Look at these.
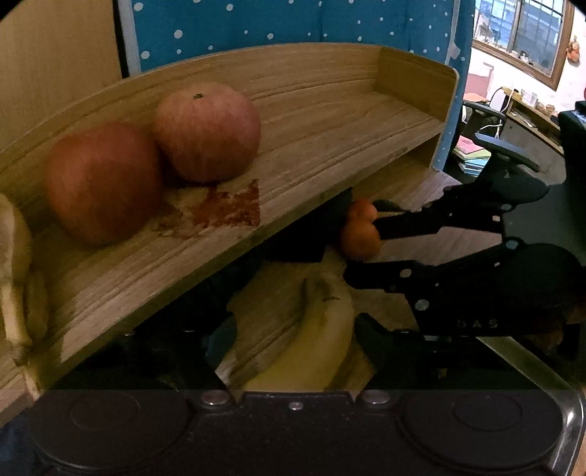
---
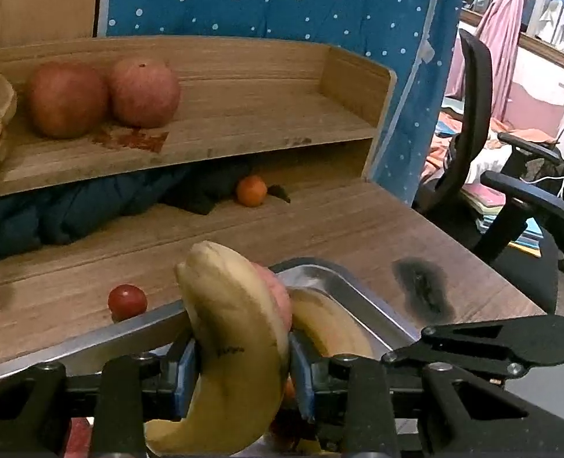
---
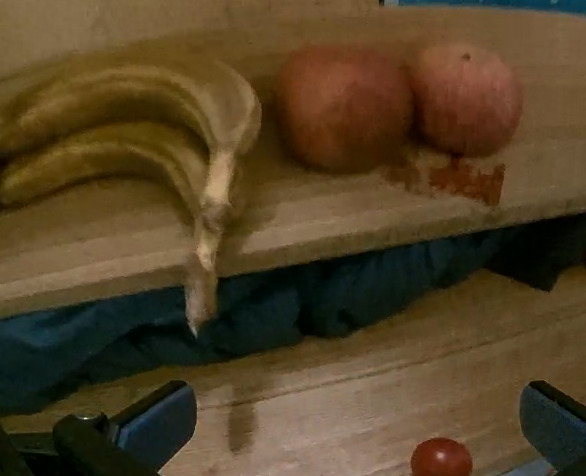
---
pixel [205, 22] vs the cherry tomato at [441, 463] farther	Pixel [205, 22].
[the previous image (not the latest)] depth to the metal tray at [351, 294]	327 mm.
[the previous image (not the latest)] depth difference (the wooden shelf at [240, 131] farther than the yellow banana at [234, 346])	269 mm.
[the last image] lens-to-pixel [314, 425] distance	217 mm.
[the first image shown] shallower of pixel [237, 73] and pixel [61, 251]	Pixel [61, 251].
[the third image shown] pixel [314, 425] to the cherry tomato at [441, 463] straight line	62 mm.
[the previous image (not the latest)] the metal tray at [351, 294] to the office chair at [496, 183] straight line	661 mm.
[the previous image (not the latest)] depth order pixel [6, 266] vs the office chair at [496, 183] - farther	The office chair at [496, 183].
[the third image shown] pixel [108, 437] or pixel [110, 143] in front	Pixel [108, 437].
